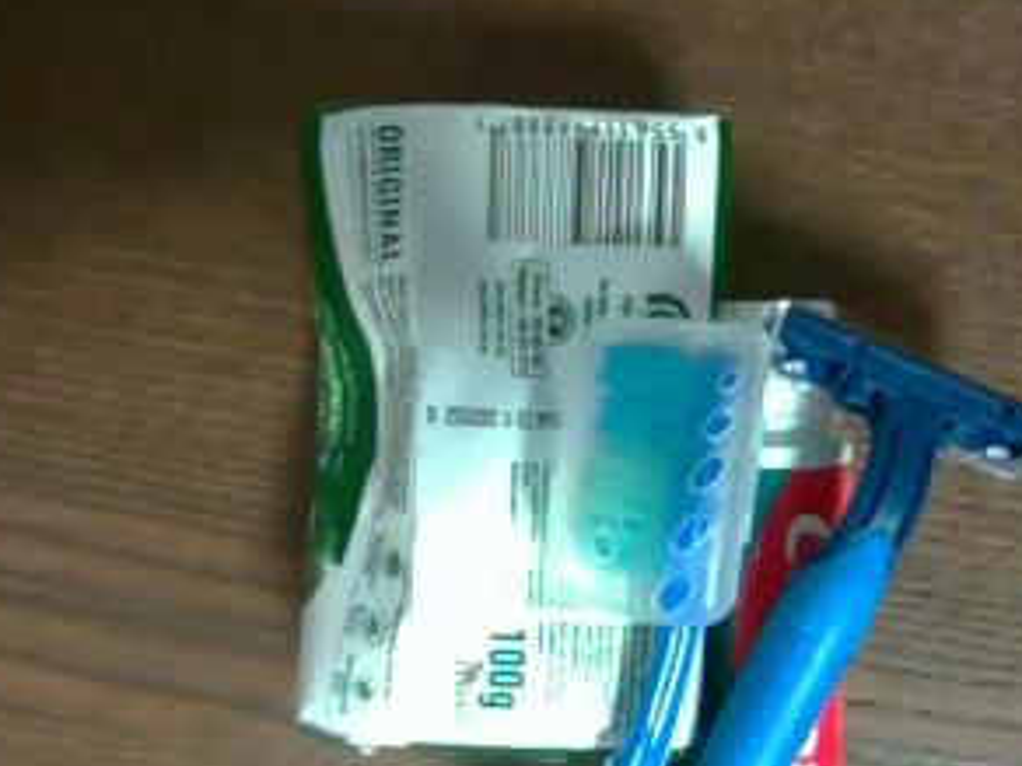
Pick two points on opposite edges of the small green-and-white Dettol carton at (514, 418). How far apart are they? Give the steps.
Real span: about 8.4 cm
Edges: (510, 745), (518, 108)
Span in pixels = sqrt((518 - 510)^2 + (745 - 108)^2) = 637 px
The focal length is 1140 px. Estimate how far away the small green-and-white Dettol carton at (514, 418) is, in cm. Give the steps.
Distance = focal length * real span / span in pixels = 1140 * 8.4 / 637 = 15.0 cm
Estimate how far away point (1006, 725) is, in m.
0.18
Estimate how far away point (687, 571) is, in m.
0.14
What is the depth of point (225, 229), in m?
0.18
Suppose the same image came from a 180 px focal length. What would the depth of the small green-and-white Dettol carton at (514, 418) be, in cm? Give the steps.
Distance = focal length * real span / span in pixels = 180 * 8.4 / 637 = 2.4 cm
